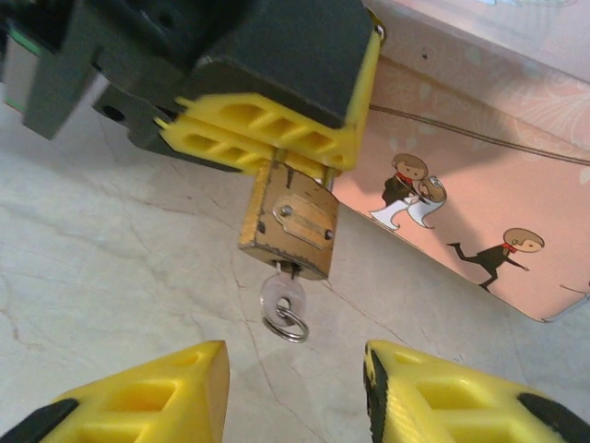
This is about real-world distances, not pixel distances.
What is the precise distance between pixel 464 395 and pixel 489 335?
0.110 meters

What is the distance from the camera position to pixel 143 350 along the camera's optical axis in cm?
12.4

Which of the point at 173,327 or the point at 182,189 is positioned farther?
the point at 182,189

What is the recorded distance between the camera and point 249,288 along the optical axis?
0.147 meters

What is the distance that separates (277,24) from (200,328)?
10.4 cm

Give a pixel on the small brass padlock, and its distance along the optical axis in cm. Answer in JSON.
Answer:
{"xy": [289, 221], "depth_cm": 8.4}

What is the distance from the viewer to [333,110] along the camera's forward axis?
0.078m

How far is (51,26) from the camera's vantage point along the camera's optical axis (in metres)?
0.070

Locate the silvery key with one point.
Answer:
(280,297)

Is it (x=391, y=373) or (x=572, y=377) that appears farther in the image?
(x=572, y=377)

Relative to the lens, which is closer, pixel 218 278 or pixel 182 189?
pixel 218 278

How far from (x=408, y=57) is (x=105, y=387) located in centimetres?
10.6

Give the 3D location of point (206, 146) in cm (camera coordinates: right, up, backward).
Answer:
(-2.3, 2.1, -9.9)

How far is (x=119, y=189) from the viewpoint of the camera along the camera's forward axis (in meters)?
0.159

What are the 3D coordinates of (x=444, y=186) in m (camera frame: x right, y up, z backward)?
(0.051, 0.012, -0.120)

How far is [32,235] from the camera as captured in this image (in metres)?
0.137

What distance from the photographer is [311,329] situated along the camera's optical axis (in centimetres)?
14.3

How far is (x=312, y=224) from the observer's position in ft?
0.289

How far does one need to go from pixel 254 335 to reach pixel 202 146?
0.244 ft
